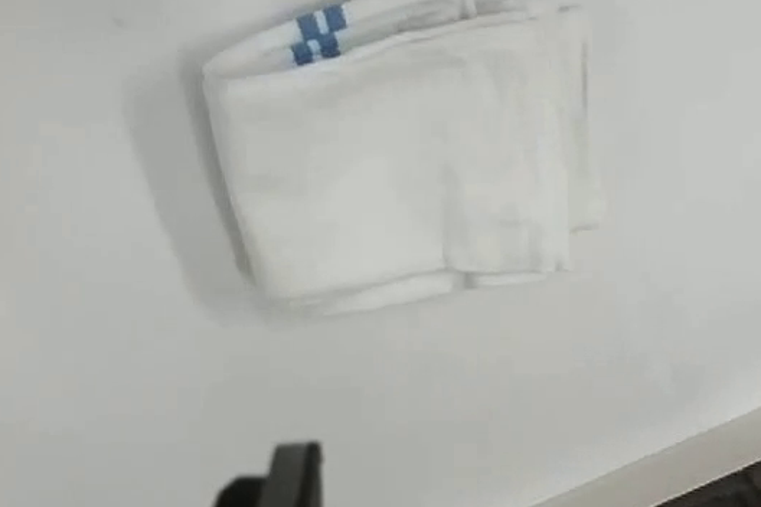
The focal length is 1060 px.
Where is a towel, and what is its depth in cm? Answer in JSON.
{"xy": [398, 105], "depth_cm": 52.4}
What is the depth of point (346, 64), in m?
0.509
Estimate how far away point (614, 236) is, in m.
0.695
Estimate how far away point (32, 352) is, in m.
0.633
